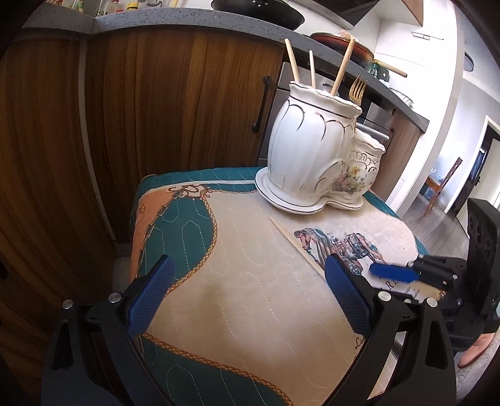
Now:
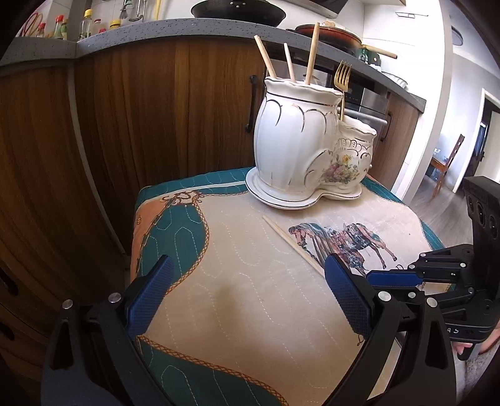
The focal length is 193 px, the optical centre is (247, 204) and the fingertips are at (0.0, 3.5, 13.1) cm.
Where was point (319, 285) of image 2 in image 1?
[321, 288]
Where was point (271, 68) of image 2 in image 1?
[297, 74]
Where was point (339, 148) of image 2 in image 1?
[351, 160]
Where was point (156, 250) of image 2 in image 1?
[162, 242]
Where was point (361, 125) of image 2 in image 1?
[371, 140]
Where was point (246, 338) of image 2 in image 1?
[252, 338]
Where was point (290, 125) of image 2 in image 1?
[311, 132]
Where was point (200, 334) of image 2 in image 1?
[207, 332]
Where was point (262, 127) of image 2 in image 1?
[282, 130]
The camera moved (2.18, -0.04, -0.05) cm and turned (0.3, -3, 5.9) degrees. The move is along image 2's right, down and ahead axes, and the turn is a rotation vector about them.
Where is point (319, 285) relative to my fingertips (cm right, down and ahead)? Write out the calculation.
Match in image 1: (321, 288)
Lens distortion: too large to triangulate
Depth by eye ≈ 16.1 cm
Right of the camera ≈ 6.7 cm
Down from the camera ≈ 7.5 cm
From the fingertips = (right, down, depth) - fingertips = (6.7, 7.5, 16.1) - (0.0, 3.5, 13.1) = (6.7, 4.0, 3.0) cm
Between the fingers? no
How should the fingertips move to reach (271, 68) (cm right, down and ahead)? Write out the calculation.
Match in image 1: (297, 74)
Lens distortion: too large to triangulate
Depth by eye ≈ 16.8 cm
Right of the camera ≈ 2.6 cm
Down from the camera ≈ -14.6 cm
From the fingertips = (right, down, depth) - fingertips = (2.6, -14.6, 16.8) - (0.0, 3.5, 13.1) = (2.6, -18.1, 3.7) cm
Between the fingers? no
